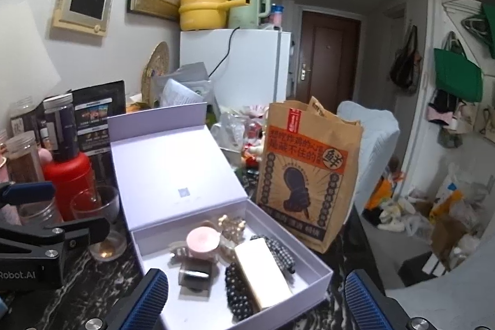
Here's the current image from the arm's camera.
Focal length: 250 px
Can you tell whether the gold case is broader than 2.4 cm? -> Yep
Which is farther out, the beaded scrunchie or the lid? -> The lid
